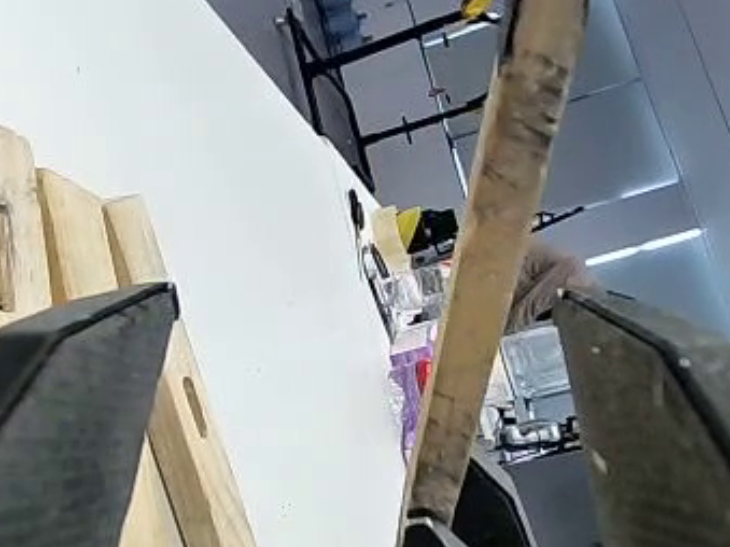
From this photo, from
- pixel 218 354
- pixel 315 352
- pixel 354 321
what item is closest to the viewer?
pixel 218 354

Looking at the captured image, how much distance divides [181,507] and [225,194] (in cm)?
25.1

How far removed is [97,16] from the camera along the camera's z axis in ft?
1.26

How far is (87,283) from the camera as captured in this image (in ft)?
0.88

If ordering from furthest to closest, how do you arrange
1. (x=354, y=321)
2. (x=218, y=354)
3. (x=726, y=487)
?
1. (x=354, y=321)
2. (x=218, y=354)
3. (x=726, y=487)

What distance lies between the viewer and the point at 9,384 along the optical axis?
0.207 feet

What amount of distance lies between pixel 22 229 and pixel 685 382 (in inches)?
8.92

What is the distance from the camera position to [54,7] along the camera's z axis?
344 mm

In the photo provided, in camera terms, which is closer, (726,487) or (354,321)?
(726,487)

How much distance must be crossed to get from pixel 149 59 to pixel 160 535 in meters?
0.31

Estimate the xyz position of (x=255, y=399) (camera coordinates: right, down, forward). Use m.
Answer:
(-0.076, 0.087, 0.450)

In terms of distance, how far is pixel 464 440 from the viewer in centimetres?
12.8

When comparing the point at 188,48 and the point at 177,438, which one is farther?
the point at 188,48

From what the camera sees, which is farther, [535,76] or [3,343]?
[535,76]

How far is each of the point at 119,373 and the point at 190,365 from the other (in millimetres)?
266

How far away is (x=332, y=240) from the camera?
805 millimetres

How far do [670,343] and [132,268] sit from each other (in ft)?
0.91

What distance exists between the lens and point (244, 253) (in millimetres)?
507

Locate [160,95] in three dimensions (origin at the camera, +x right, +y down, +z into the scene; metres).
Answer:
(-0.136, -0.118, 0.437)

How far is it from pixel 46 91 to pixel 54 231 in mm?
95

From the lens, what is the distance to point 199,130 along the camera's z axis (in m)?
0.48

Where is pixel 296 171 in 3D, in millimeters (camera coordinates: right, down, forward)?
(-76, -113, 719)

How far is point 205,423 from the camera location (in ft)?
1.10
